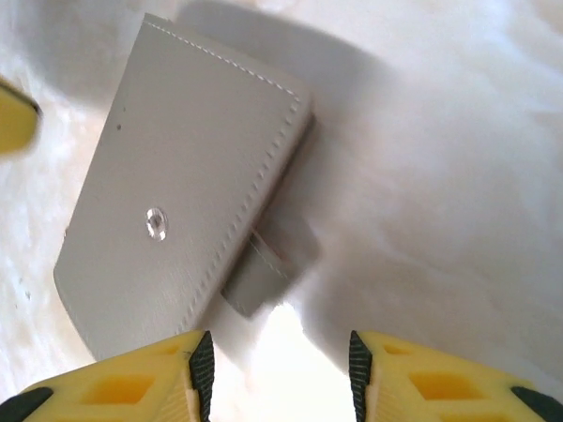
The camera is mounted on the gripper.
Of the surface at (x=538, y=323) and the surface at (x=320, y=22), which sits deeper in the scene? the surface at (x=320, y=22)
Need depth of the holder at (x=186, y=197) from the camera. 10.2 cm
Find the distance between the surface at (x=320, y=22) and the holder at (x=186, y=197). 6.4 cm
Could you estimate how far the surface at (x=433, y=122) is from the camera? 9.3 cm
